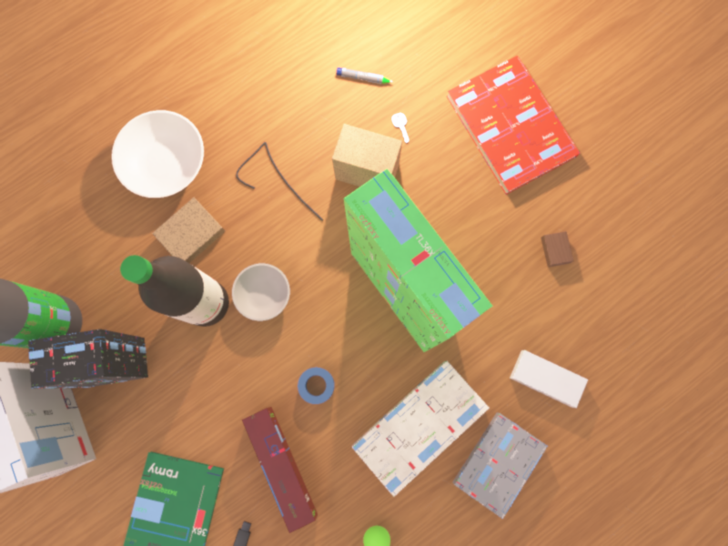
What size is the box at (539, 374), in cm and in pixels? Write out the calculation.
Physical span: about 10.7 cm
Opposite edges: (516, 363), (581, 394)
Span in the image = sqrt((581 - 516)^2 + (394 - 363)^2) = 72 px
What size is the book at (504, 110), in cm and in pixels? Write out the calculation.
Physical span: about 19.8 cm
Opposite edges: (482, 73), (542, 174)
Span in the image = sqrt((542 - 482)^2 + (174 - 73)^2) = 117 px
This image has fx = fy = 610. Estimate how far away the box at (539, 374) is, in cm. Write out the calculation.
Distance from the camera = focal length * physical span / span in the image = 610 * 10.7 / 72 = 90.7 cm
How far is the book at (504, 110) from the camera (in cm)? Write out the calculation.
Distance from the camera = focal length * physical span / span in the image = 610 * 19.8 / 117 = 103.2 cm
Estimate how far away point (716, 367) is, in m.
0.948
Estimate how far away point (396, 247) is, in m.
0.675
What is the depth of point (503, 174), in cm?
98.6
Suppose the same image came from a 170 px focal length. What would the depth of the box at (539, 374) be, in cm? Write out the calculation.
Distance from the camera = focal length * physical span / span in the image = 170 * 10.7 / 72 = 25.3 cm
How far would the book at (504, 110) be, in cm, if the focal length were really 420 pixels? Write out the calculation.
Distance from the camera = focal length * physical span / span in the image = 420 * 19.8 / 117 = 71.1 cm
